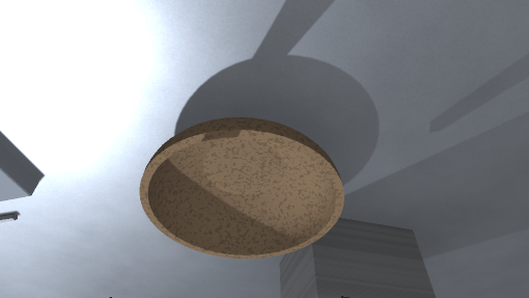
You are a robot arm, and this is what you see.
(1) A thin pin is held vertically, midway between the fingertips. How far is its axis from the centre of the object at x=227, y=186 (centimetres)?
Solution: About 1.1 cm
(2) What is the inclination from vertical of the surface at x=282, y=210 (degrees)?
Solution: About 56°
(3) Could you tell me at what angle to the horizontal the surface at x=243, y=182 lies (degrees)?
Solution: About 0°
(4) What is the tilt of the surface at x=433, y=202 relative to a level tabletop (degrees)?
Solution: About 0°
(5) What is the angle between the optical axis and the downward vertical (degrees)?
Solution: About 43°
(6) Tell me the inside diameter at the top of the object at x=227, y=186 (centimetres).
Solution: About 7.8 cm
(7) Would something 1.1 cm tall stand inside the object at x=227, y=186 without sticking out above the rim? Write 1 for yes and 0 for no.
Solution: 1
